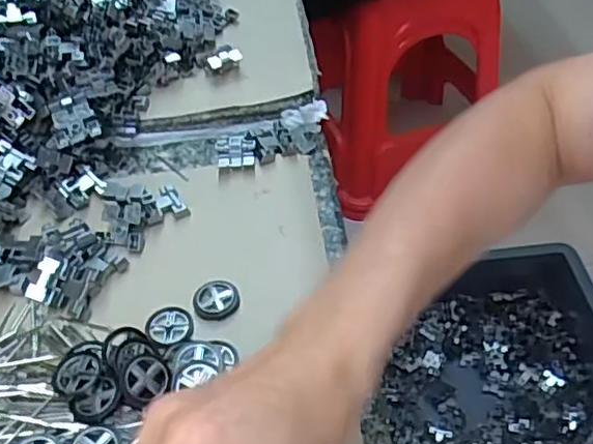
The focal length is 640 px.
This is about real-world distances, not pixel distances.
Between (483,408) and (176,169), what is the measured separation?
68.6 cm

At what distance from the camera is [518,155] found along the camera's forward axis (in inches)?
13.06

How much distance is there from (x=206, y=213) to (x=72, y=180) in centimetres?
9.9

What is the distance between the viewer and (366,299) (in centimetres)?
26.5

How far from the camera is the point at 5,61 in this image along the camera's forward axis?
0.486 metres

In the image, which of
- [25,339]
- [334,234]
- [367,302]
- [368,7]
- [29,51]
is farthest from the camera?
[368,7]

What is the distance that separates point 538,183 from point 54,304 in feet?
0.942

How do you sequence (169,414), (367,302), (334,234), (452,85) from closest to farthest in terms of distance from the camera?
(169,414), (367,302), (334,234), (452,85)

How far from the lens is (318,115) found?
49.5 centimetres

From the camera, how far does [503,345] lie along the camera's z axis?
40.09 inches

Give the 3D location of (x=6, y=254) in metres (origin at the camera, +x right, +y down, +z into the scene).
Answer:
(-0.188, 0.021, 0.414)

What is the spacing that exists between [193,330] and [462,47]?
111.8 centimetres

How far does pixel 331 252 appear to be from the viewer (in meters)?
0.416

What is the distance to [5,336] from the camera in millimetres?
378

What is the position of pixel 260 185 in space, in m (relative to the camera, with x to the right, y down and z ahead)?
(-0.026, -0.026, 0.460)

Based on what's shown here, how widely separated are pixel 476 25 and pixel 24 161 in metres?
1.022

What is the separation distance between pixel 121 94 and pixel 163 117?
3.5 cm

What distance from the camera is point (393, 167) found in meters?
1.340

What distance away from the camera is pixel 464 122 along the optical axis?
34.7 cm

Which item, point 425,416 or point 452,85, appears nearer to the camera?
point 425,416

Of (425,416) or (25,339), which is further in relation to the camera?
(425,416)

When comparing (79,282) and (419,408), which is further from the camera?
(419,408)

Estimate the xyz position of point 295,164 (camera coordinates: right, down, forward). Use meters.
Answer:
(0.000, -0.043, 0.481)
